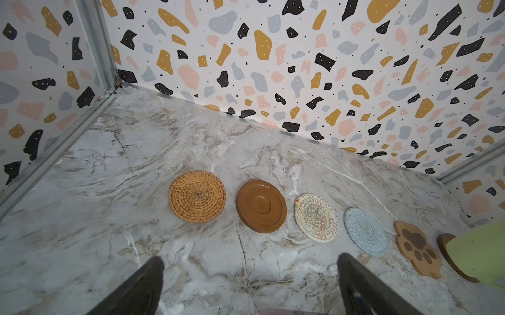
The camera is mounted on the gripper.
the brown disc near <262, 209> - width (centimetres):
10.8
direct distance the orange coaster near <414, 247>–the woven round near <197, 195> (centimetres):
52.8
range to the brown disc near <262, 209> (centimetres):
36.6
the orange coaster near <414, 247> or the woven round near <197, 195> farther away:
orange coaster
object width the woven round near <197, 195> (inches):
4.2
